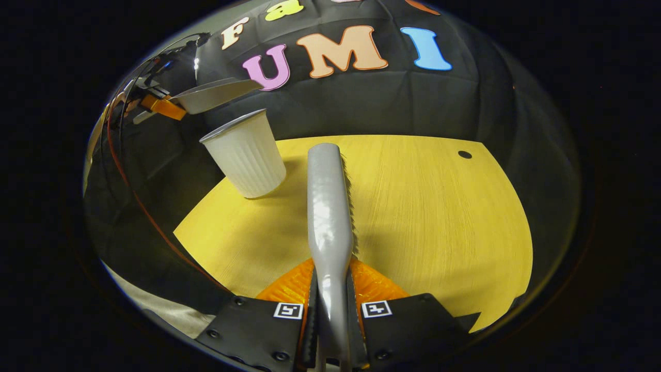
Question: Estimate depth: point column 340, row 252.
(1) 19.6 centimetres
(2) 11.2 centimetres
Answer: (2) 11.2 centimetres

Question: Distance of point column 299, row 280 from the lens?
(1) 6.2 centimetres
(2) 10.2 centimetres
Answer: (2) 10.2 centimetres

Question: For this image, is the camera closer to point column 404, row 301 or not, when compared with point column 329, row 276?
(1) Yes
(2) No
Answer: (1) Yes

